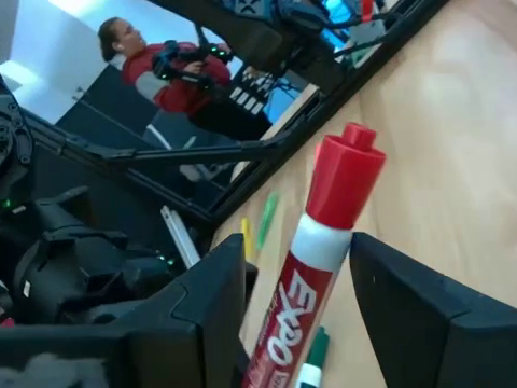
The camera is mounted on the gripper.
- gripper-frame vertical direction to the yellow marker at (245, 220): down
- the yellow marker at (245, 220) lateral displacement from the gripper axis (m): 0.051 to the left
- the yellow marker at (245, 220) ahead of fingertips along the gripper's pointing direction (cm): 40.5
